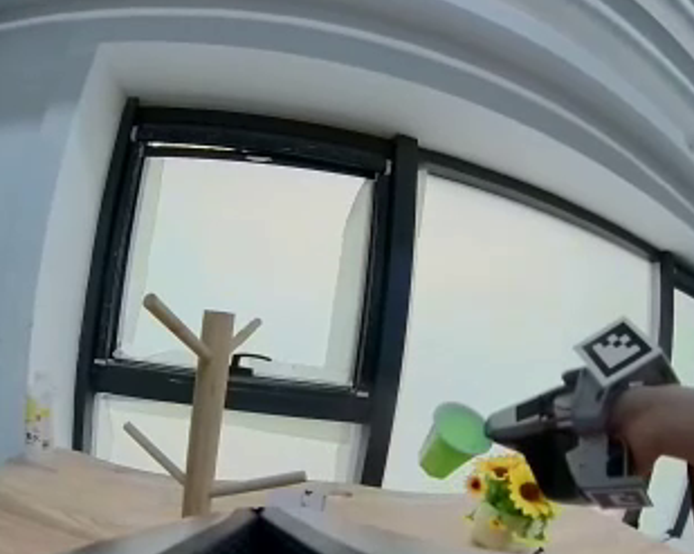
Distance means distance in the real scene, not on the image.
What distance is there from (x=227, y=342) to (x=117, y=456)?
100.9 cm

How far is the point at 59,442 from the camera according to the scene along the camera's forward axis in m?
0.610

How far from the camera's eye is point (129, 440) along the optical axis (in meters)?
0.817

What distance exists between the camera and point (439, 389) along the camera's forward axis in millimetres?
1150

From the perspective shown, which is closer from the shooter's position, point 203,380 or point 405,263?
point 203,380

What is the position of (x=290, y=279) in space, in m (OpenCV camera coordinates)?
(-0.176, 0.005, 1.083)

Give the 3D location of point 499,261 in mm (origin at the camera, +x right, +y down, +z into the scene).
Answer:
(576, -68, 1309)

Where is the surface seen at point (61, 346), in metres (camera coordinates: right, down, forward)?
(-0.714, 0.158, 0.644)

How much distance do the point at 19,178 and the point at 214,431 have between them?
863 millimetres

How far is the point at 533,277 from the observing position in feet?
4.435

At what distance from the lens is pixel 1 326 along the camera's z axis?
19.32 inches

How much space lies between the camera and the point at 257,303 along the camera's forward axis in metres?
1.040

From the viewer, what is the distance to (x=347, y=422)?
1000 millimetres

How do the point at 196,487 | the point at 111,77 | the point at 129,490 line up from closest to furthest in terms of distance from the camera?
the point at 196,487 < the point at 129,490 < the point at 111,77

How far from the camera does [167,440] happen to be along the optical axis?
0.854 meters

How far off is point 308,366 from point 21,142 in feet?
3.458

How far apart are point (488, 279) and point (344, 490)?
0.915 meters

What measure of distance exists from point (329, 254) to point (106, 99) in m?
0.836

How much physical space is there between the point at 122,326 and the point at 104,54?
2.675 feet

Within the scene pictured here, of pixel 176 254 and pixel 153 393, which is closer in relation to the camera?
pixel 153 393

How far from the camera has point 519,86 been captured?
3.461ft

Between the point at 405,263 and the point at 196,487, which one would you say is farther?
the point at 405,263

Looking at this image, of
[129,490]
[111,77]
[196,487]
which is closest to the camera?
[196,487]
